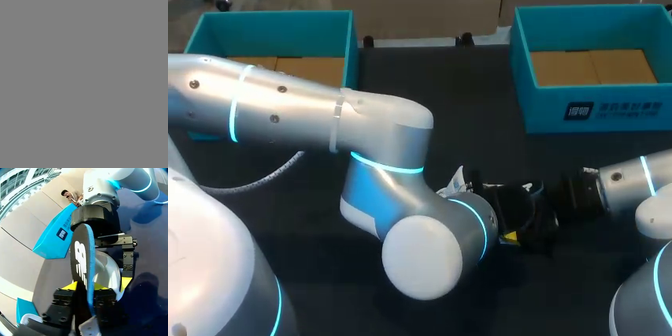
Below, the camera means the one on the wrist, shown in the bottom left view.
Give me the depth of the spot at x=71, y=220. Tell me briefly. Roughly 11 cm from the viewpoint.
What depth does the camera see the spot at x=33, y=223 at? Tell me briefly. Around 135 cm.
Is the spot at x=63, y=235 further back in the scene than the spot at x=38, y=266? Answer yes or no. No
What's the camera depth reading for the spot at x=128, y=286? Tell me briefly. Around 13 cm.
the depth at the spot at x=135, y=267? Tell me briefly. Roughly 14 cm.
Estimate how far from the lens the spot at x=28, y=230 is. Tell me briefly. Close to 123 cm.
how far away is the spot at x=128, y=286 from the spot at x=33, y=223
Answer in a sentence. I get 192 cm.
